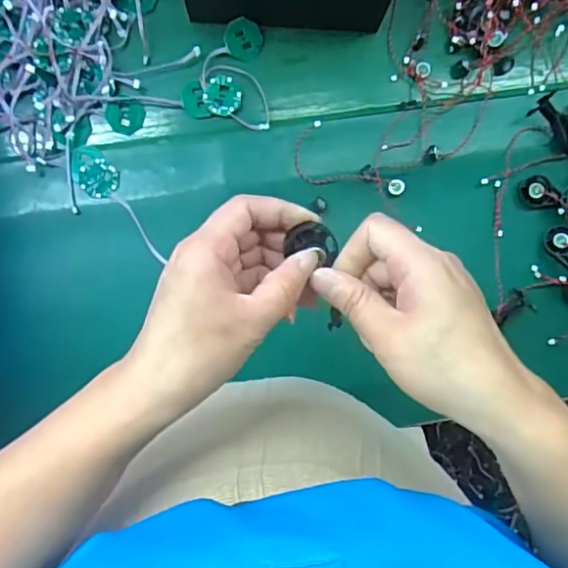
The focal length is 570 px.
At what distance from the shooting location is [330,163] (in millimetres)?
528

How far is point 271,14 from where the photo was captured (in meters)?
0.529

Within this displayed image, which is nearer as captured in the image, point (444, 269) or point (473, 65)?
point (444, 269)

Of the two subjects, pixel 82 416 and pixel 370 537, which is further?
pixel 82 416

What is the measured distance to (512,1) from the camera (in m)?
0.529

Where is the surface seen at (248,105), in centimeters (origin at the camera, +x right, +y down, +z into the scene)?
(-3.4, -16.8, 53.1)

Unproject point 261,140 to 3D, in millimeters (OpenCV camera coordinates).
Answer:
(-21, -135, 533)

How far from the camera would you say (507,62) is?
1.779 ft

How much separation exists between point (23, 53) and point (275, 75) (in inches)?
8.81

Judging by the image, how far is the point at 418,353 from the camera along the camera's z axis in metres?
0.259

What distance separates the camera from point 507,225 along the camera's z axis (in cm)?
53.8

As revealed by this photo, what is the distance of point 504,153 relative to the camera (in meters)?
0.538

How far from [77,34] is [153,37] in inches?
2.71

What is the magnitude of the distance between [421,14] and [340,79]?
0.330 feet

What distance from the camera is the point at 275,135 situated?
0.533 metres

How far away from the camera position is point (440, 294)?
260 millimetres

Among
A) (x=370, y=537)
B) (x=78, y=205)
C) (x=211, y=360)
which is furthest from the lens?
(x=78, y=205)

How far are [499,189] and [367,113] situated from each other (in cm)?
14.5

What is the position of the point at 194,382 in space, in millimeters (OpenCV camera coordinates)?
(-41, 45, 257)

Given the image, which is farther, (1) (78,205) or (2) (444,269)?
(1) (78,205)

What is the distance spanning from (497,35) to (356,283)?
0.363 metres

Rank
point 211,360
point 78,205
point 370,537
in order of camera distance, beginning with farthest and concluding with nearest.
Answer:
point 78,205
point 211,360
point 370,537

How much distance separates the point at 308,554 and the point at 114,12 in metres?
0.493
